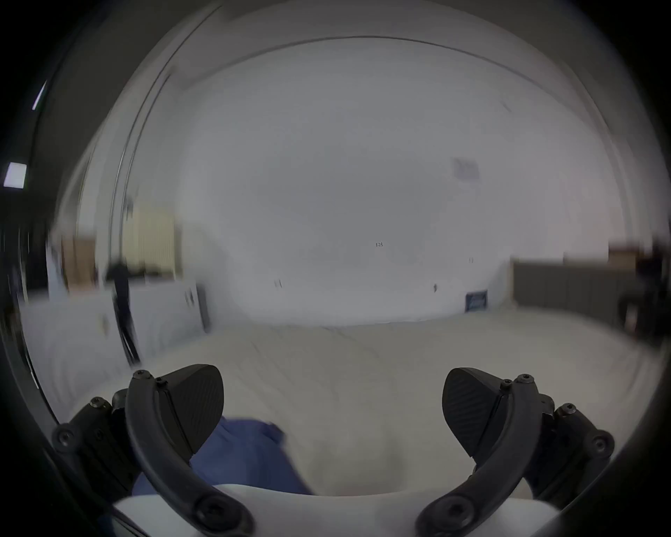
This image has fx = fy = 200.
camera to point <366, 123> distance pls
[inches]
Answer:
44.4 inches.
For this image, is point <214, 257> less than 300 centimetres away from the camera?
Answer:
Yes.
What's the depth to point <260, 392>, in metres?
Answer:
0.517 metres.
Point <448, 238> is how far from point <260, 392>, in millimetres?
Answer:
1255 millimetres.
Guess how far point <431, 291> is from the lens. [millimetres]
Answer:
1132 millimetres.
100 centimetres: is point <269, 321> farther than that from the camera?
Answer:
Yes.
